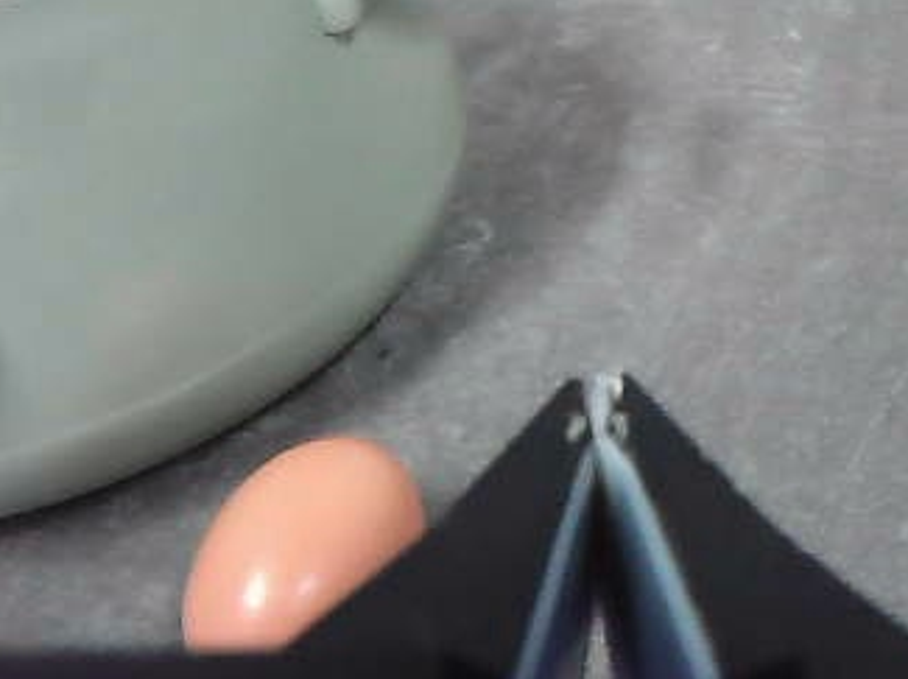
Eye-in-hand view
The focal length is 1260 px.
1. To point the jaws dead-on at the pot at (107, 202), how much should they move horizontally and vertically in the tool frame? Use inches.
Move the gripper 3.9 in left and 1.1 in down.
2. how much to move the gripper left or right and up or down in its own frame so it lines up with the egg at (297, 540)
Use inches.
Aligning the claw with the egg at (297, 540) in the gripper's frame takes 2.3 in left and 3.2 in down.
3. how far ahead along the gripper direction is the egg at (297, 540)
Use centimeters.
About 8.3 cm.
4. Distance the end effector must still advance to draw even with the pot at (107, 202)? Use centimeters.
Roughly 12.1 cm ahead of the tips.
